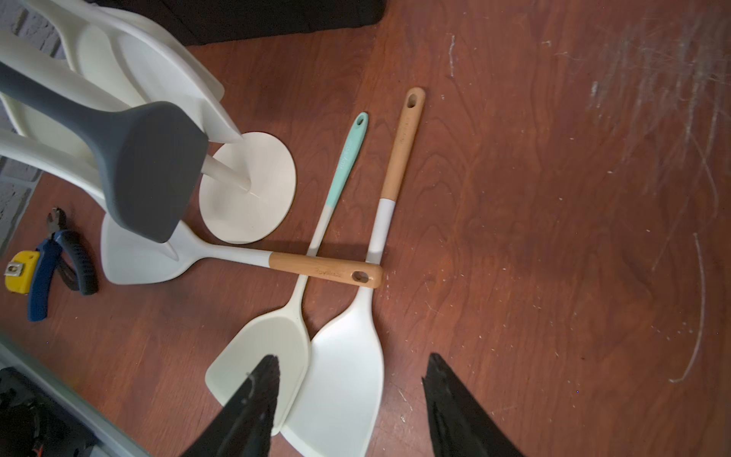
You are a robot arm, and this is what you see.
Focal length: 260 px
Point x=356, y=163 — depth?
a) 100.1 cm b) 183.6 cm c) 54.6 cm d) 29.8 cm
d
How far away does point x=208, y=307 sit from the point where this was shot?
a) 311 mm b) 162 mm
a
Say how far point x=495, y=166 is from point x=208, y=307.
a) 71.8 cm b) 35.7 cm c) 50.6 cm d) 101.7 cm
b
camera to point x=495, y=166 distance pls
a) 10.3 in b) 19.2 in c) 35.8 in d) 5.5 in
a
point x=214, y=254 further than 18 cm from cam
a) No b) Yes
b
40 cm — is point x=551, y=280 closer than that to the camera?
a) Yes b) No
a
